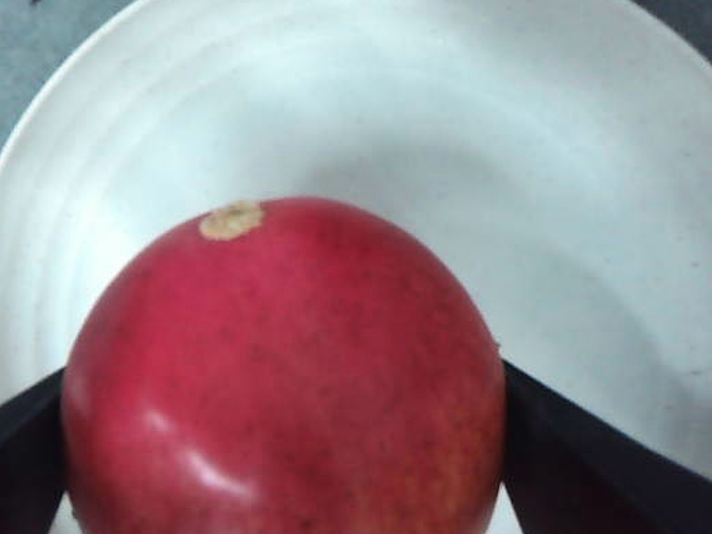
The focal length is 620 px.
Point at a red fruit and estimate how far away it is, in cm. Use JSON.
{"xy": [286, 385], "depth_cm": 8.1}
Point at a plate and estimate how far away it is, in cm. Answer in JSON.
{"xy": [548, 125], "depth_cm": 15.4}
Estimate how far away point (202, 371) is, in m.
0.083
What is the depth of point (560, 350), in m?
0.155
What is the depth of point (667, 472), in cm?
8.2
